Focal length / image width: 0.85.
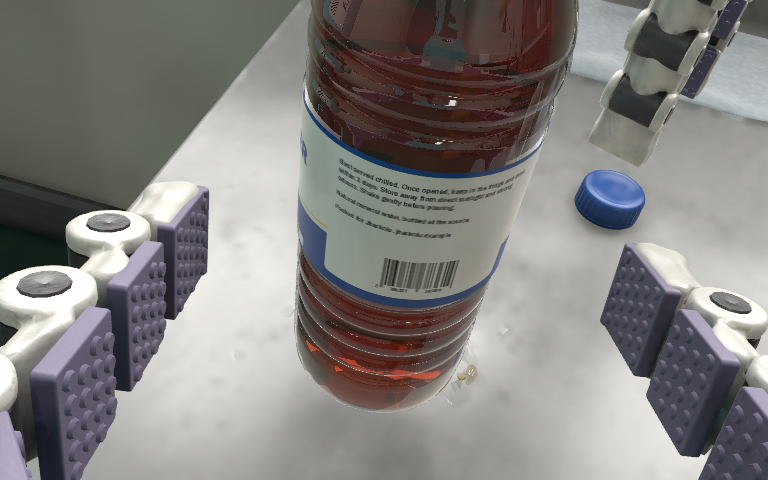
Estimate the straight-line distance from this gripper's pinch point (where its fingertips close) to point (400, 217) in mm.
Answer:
16

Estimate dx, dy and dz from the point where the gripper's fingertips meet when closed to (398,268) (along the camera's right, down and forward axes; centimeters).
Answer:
(-0.3, 0.0, 2.2)

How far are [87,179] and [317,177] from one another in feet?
2.916

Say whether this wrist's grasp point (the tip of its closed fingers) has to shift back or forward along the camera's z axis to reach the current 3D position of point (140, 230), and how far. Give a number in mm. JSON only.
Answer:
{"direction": "back", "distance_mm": 26}

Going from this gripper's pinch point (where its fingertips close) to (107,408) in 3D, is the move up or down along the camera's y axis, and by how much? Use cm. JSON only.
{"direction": "down", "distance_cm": 2.0}

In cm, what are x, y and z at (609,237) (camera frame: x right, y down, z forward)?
(10.7, -0.1, 31.0)

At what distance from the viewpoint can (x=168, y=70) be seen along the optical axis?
779 millimetres

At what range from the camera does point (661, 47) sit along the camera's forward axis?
0.219 metres

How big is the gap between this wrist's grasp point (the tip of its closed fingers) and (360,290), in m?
0.036

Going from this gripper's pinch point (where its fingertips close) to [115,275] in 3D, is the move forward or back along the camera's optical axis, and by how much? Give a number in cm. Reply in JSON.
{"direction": "back", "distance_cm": 4.0}

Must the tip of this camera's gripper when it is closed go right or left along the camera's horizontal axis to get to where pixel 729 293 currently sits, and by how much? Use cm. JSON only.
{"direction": "right", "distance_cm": 6.4}

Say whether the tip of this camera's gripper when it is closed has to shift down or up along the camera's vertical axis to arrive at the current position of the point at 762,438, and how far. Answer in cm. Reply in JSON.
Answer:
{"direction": "down", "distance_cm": 2.3}

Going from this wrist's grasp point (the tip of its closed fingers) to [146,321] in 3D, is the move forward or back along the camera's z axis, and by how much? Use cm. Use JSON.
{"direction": "back", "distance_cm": 3.0}

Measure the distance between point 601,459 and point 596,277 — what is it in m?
0.088

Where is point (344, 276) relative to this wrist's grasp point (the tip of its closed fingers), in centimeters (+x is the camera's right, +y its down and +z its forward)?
(-1.8, 0.3, 3.2)

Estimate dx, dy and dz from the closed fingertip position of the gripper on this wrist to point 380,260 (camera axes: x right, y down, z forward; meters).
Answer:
(-0.008, -0.002, 0.021)

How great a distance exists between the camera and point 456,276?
0.178 metres

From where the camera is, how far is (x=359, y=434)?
0.223m

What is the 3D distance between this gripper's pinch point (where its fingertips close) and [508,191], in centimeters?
3.4

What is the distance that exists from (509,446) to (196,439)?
10.6cm
